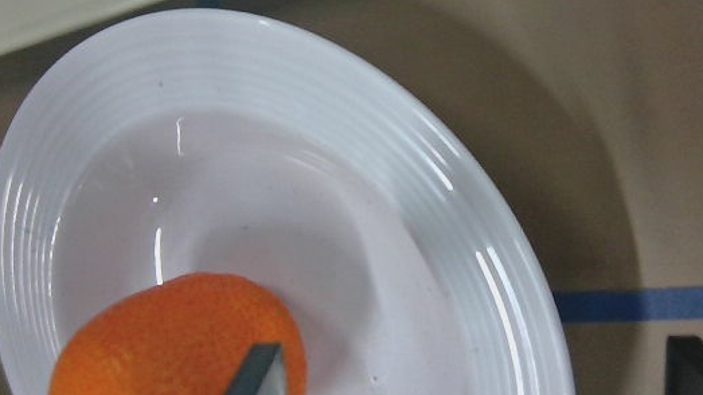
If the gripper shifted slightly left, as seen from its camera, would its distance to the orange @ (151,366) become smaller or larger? Smaller.
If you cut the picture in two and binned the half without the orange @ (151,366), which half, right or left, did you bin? Right.
